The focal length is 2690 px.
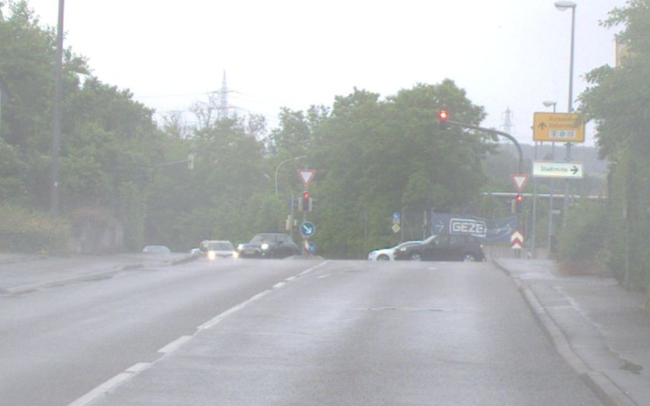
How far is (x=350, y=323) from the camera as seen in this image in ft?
97.9

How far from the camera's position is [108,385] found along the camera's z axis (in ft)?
66.4

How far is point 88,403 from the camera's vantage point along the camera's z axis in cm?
1856

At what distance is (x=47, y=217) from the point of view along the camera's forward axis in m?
56.7
